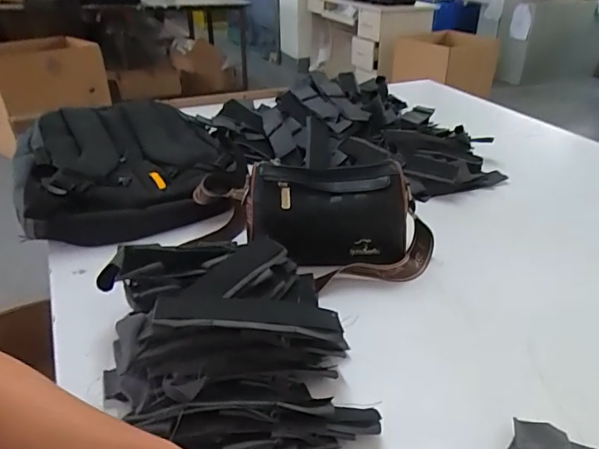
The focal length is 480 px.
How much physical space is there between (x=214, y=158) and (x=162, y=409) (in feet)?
1.762

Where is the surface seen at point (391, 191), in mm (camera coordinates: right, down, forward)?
(125, -45, 640)

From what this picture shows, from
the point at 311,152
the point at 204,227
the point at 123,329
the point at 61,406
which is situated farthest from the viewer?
the point at 311,152

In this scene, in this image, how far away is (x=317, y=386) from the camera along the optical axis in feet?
1.665

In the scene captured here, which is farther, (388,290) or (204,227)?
(204,227)

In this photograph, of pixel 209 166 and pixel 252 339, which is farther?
pixel 209 166

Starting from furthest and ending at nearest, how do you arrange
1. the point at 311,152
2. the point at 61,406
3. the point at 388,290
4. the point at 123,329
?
1. the point at 311,152
2. the point at 388,290
3. the point at 123,329
4. the point at 61,406

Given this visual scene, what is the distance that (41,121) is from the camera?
1.067 m

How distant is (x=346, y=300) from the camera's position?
630mm

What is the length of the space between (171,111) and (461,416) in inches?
35.52

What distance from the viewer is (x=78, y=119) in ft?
3.540

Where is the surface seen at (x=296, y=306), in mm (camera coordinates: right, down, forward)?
(-3, 86, 502)

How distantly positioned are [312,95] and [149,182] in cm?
47.8

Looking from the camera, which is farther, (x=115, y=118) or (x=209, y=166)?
(x=115, y=118)

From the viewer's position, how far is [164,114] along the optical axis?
1115 mm

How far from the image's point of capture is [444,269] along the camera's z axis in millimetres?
677

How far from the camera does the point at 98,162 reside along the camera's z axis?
91.5 centimetres

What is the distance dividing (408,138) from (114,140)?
60.8cm

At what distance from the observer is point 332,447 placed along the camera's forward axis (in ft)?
1.407

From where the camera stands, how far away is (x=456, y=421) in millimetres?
527

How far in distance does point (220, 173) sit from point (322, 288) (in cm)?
27.7

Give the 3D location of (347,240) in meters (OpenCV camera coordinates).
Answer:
(0.069, 0.023, 0.672)

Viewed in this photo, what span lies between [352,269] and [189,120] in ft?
2.014
